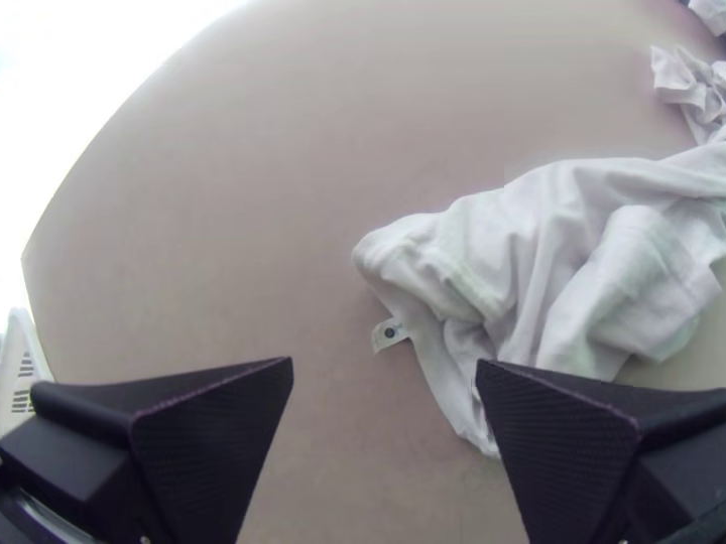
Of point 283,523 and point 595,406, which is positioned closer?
point 595,406

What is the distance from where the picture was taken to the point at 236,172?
25.5cm

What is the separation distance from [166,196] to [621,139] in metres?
0.388

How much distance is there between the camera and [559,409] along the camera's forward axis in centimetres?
6.3

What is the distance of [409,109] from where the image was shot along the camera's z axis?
0.241m

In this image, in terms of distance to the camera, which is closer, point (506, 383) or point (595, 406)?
point (595, 406)

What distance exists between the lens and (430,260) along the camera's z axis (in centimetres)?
17.5

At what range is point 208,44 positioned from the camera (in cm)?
28.9

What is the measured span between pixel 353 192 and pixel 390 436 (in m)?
0.167

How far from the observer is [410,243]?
18.0 centimetres

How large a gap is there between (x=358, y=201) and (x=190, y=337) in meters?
0.163

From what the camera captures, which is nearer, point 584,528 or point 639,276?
point 584,528

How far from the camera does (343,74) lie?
0.834 ft

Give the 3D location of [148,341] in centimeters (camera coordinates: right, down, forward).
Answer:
(-18.0, 5.6, 24.7)

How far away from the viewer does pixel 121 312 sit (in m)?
0.256

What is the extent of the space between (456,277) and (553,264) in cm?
5.7

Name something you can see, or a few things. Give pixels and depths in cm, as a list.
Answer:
- small pale label [391, 333]: 22.0 cm

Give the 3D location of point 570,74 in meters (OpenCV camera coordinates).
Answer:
(0.177, -0.175, 0.227)
